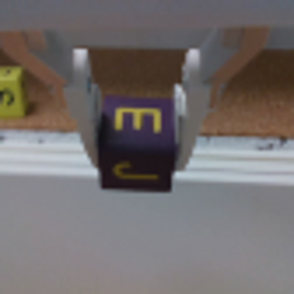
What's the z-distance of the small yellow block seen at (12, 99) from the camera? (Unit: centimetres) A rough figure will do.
32
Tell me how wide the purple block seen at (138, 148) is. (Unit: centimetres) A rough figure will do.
4
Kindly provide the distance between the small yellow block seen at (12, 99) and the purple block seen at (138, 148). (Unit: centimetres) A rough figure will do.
18
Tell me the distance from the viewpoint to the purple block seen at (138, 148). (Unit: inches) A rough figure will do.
7
